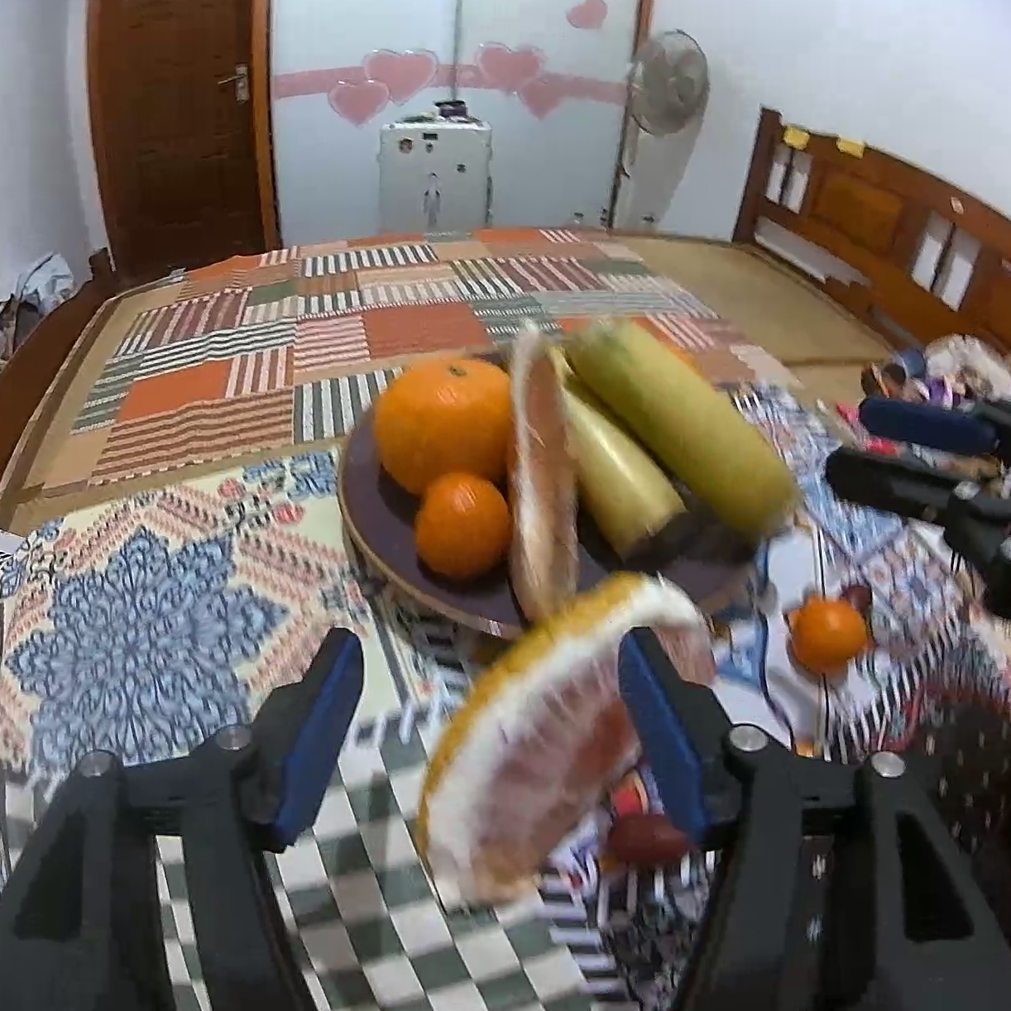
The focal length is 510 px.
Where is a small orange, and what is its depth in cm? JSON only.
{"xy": [462, 524], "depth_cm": 17.0}
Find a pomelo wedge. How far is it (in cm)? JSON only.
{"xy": [540, 738], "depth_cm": 12.5}
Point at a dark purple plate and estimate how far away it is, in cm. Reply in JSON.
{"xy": [701, 558], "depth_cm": 19.6}
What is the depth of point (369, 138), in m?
1.499
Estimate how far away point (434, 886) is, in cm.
12.1
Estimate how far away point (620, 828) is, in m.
0.124
